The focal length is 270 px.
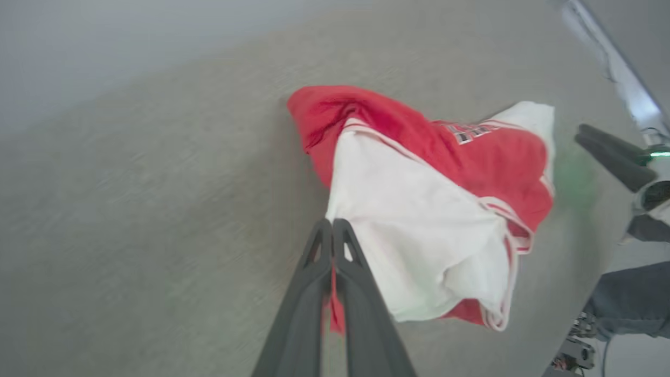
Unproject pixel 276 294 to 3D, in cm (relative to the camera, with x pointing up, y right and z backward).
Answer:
(-8.8, -4.9, -21.9)

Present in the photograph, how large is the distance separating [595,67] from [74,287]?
853 millimetres

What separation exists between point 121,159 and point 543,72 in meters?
0.582

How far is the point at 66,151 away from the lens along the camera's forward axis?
0.212 meters

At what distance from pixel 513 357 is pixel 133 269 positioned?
0.376m

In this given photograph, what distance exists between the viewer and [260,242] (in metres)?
0.226

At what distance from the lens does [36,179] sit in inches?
7.94

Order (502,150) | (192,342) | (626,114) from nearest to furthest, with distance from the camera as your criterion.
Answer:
(192,342) → (502,150) → (626,114)

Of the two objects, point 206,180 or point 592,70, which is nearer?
point 206,180

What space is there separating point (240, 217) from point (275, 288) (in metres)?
0.067

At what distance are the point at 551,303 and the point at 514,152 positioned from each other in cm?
19.5

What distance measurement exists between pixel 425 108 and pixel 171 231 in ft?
0.943

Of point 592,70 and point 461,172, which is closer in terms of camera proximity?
point 461,172

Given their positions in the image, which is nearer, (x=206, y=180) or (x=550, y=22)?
(x=206, y=180)

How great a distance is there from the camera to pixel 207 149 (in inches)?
9.37

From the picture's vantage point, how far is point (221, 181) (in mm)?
233

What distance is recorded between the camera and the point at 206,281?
0.209 meters

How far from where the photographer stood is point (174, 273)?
20.6cm

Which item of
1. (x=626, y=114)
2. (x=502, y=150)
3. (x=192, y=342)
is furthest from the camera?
(x=626, y=114)

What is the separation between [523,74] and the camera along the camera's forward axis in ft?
1.288

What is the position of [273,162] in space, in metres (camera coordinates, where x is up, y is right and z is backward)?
(0.024, -0.059, -0.248)

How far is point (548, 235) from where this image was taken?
1.076 ft

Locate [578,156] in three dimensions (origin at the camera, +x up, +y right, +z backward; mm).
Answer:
(48, 367, -384)
